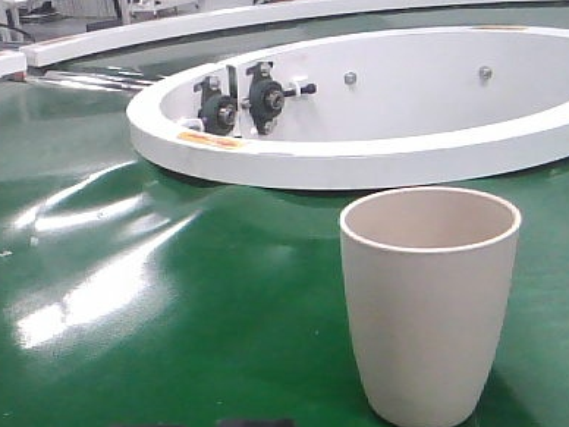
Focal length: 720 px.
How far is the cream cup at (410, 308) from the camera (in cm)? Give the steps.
True span ≈ 7.0 cm
Opposite edges: (346, 308), (506, 308)
Span in the image = 506 − 346 = 160 px
Depth = focal length × true span / span in the image = 720 × 7.0 / 160 = 31.5 cm
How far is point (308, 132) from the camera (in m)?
1.147
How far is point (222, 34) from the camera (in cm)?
155.0
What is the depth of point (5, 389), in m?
0.428
